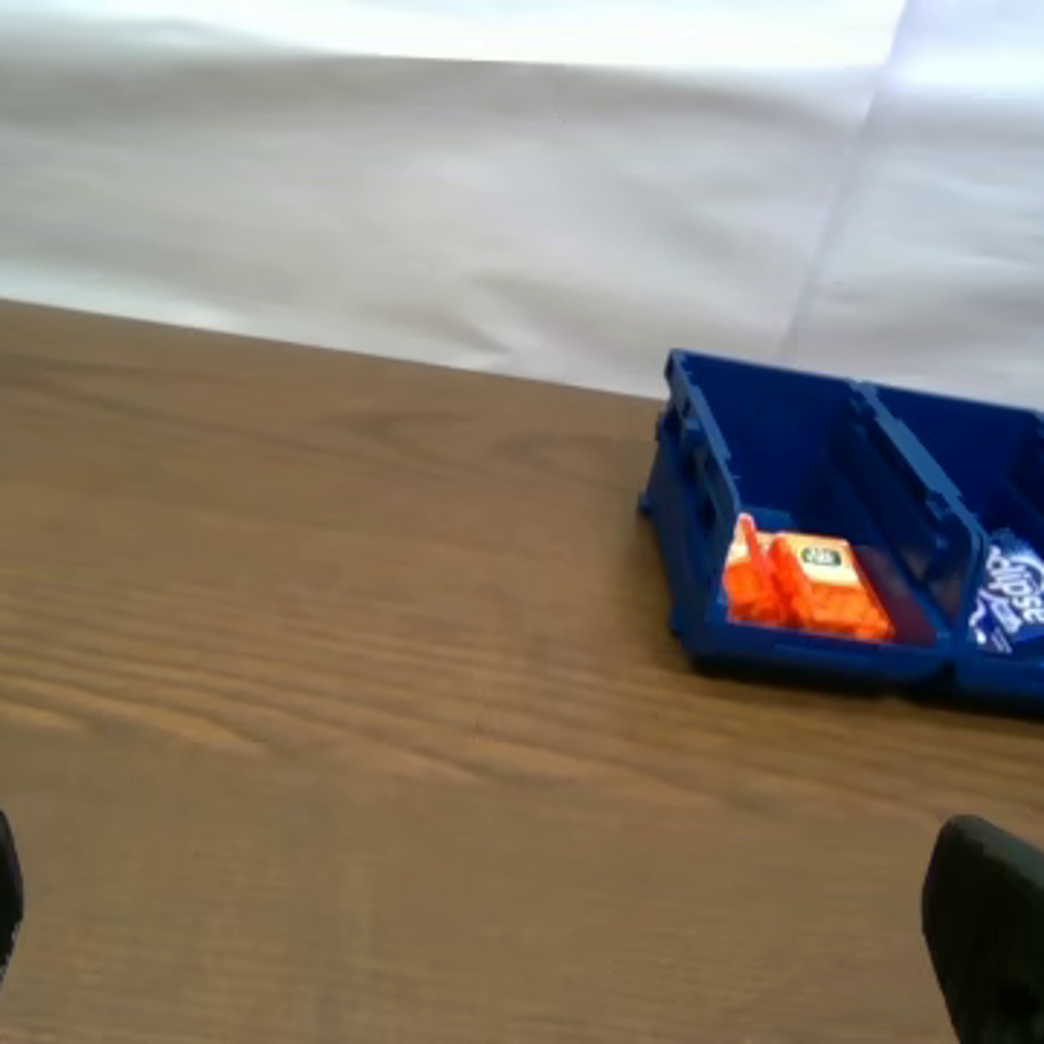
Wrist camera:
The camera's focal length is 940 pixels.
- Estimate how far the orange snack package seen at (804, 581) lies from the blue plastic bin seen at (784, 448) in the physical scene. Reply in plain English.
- Estimated: 113 millimetres.
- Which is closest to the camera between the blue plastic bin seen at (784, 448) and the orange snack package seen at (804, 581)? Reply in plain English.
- The orange snack package, by the look of it.
